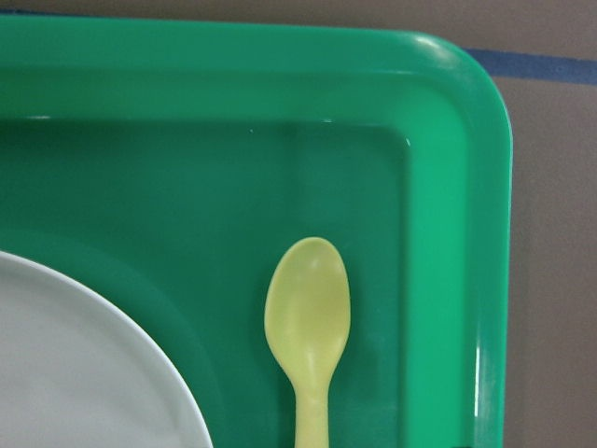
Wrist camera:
- Is the spot at pixel (204, 433) nearer to the camera than the spot at pixel (571, 250), or the other way round?
- The spot at pixel (204, 433).
- Camera distance of the spot at pixel (108, 352)?
- 0.151 m.
- How far into the scene is the spot at pixel (287, 428), counting from the camera?
- 0.170 m.
- Estimate the camera's range to the spot at pixel (80, 283).
- 0.158 m.
